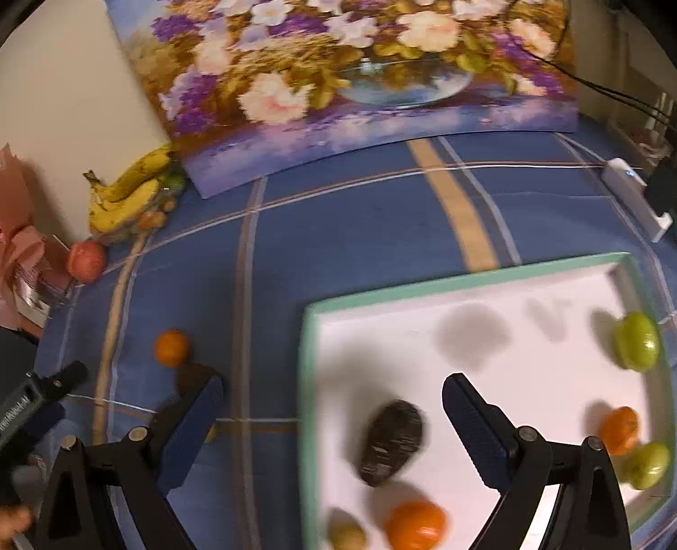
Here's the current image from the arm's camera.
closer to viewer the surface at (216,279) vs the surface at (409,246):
surface at (409,246)
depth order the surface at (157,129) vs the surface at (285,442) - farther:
surface at (157,129)
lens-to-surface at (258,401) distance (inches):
7.6
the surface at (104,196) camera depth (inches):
13.5
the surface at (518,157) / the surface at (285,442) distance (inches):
15.1
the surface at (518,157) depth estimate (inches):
10.4
